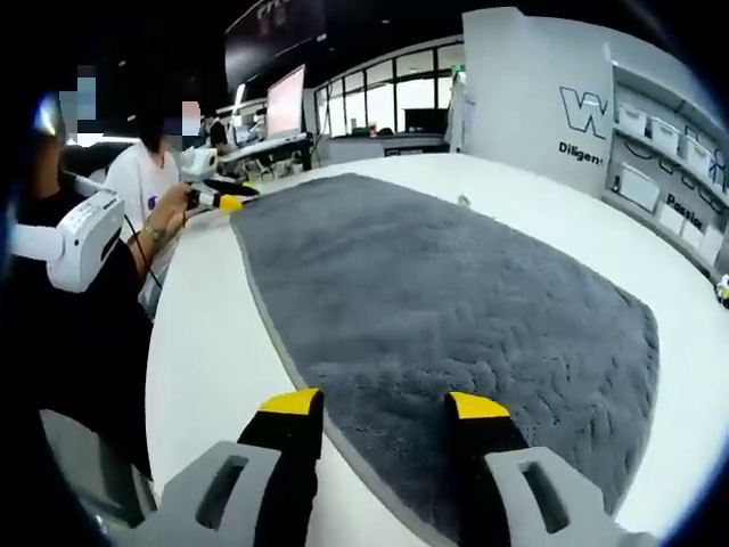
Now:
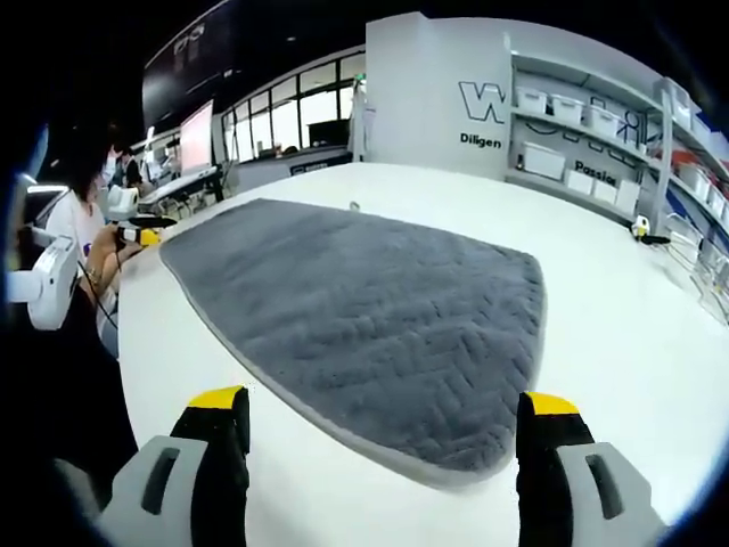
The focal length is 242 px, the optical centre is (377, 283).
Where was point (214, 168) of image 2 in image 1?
[303, 134]
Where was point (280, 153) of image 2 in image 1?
[375, 133]
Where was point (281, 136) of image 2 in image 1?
[376, 117]
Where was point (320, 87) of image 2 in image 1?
[417, 73]
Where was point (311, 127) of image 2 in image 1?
[407, 111]
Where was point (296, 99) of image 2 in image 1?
[392, 83]
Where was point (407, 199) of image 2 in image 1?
[520, 205]
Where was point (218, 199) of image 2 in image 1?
[305, 169]
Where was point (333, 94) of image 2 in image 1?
[430, 81]
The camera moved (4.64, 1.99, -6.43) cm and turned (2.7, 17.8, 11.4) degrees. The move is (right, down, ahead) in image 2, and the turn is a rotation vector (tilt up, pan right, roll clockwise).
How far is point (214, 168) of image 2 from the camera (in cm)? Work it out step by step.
In image 1: (303, 134)
Lens distortion: too large to triangulate
Depth ≈ 58.9 cm
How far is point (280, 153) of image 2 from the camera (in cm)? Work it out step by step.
In image 1: (375, 133)
Lens distortion: too large to triangulate
Depth ≈ 220.9 cm
